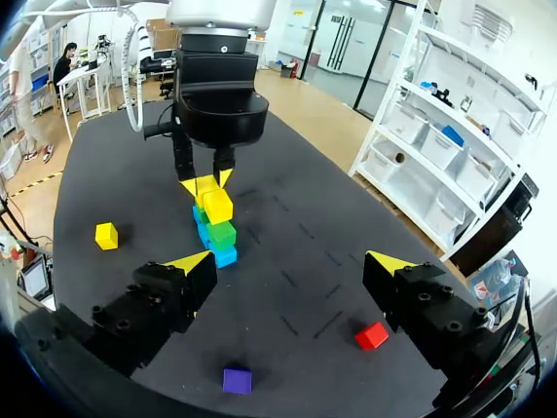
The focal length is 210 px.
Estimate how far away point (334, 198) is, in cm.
43.8
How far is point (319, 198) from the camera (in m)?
0.43
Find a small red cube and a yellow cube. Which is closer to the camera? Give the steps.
Small red cube: at (372, 335), depth ≈ 20.4 cm
Yellow cube: at (216, 201), depth ≈ 24.0 cm
Depths: 20.4 < 24.0
Closer: small red cube
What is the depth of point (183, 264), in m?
0.08
